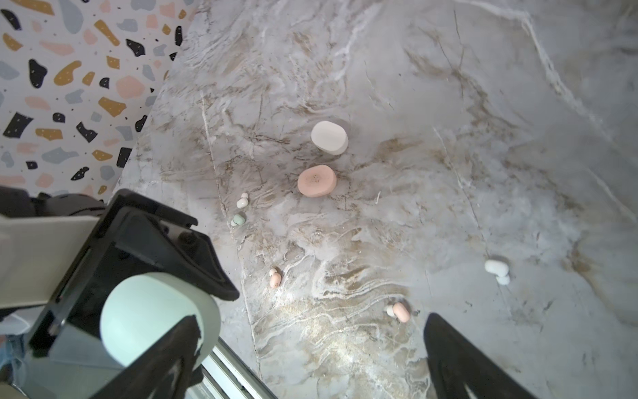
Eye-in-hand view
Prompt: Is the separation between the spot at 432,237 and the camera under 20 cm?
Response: No

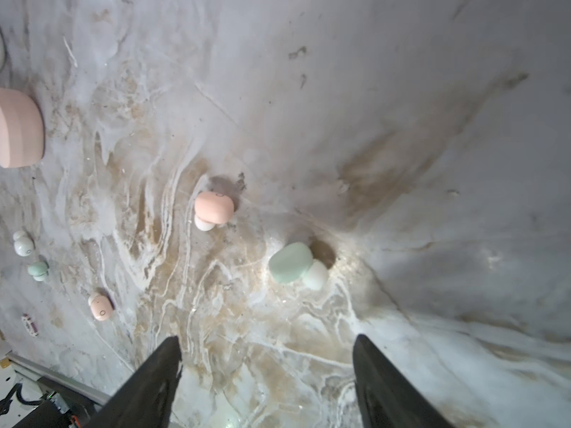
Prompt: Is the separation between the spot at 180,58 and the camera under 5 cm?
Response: No

